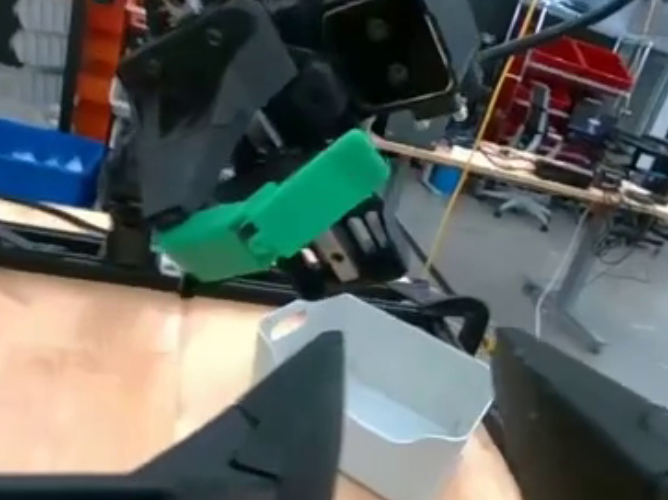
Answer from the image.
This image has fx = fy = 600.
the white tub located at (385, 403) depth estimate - 58.2 cm
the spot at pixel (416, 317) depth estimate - 74.8 cm
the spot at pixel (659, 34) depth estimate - 495.7 cm
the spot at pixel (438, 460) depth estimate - 43.9 cm
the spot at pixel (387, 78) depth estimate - 23.2 cm
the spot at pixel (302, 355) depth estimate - 9.2 cm
